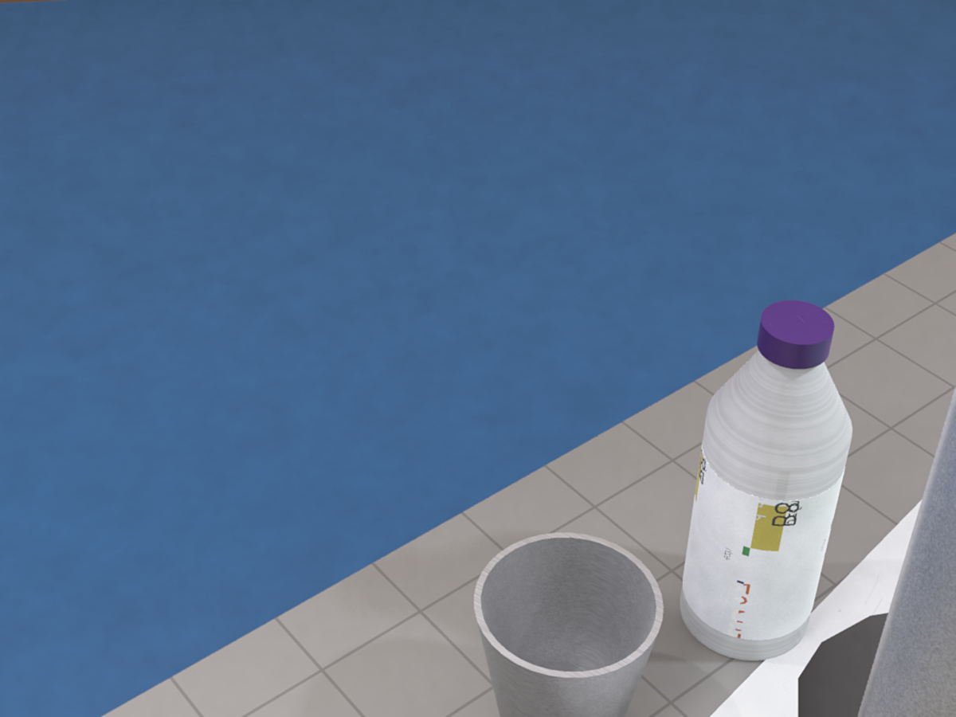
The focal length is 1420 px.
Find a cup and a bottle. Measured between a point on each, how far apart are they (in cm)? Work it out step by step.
Cup: at (566, 625), depth ≈ 65.9 cm
Bottle: at (766, 491), depth ≈ 60.5 cm
Difference across the image ≈ 10.6 cm
Depth difference = 65.9 - 60.5 = 5.4 cm
Total distance = √(difference across the image² + depth difference²) = √(10.6² + 5.4²) = 11.9 cm
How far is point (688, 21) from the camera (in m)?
2.589
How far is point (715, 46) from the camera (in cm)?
251.2
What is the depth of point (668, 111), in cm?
233.1
